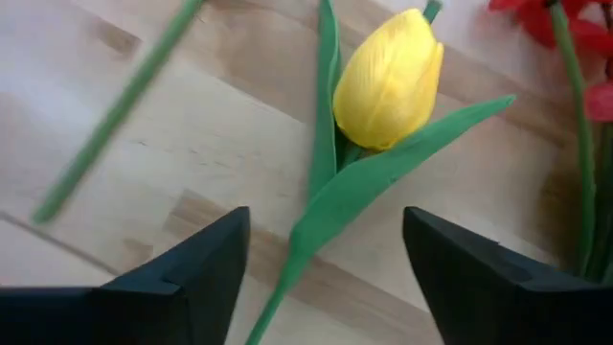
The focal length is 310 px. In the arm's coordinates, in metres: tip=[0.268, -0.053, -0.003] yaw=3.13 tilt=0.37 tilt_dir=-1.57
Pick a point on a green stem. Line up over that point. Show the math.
Green stem: at (60, 192)
Spot straight below the gripper: (334, 221)
Error right in the image: about -0.108 m
Error up in the image: about 0.009 m
Image right, in the arm's axes = (cos(yaw), sin(yaw)) = (cos(3.13), sin(3.13)) = (-1.000, 0.012)
Image up, in the arm's axes = (-sin(yaw), cos(yaw)) = (-0.012, -1.000)
Move = error right * image right + error up * image up = -0.108 * (-1.000, 0.012) + 0.009 * (-0.012, -1.000) = (0.108, -0.010) m
Target = tip + move = (0.268, -0.053) + (0.108, -0.010) = (0.376, -0.063) m
Distance to move = sqrt(0.108^2 + (-0.010)^2) = 0.108 m
Lined up before moving (within 0.02 m)? 0.108 >= 0.02, so no
